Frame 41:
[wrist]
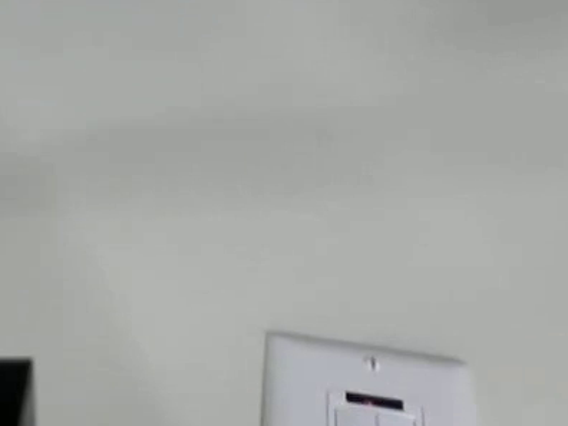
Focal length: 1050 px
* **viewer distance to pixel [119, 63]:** 49.8 centimeters
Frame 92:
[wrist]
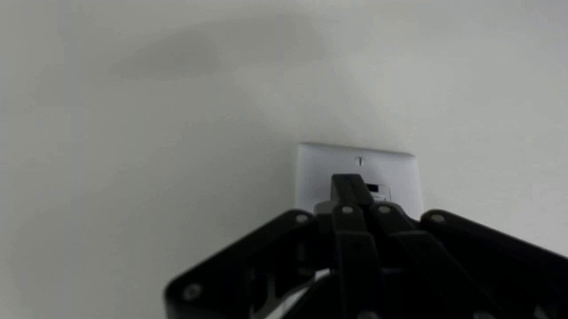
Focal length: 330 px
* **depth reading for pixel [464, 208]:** 20.8 centimeters
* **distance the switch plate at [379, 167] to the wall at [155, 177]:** 14.9 centimeters
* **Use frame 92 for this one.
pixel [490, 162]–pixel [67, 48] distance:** 30.0 centimeters
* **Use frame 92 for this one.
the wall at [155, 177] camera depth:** 22.2 centimeters
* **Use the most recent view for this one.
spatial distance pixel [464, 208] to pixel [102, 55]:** 26.7 centimeters
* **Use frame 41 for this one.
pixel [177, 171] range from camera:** 45.1 centimeters
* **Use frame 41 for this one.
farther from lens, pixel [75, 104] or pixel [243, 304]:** pixel [75, 104]
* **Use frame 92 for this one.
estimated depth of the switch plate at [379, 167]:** 20.3 centimeters
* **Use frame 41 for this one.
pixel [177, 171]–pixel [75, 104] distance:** 6.1 centimeters
